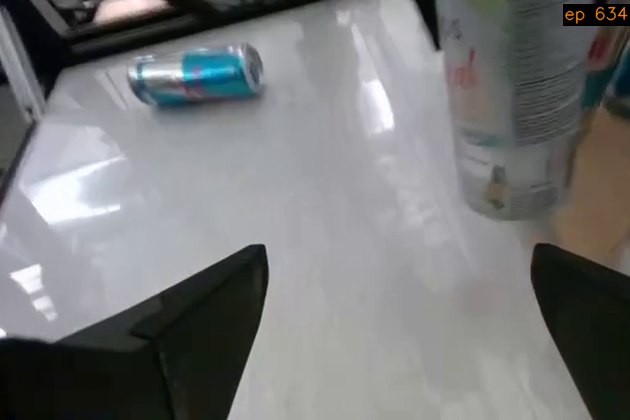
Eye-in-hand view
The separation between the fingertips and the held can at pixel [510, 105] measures 3 in.
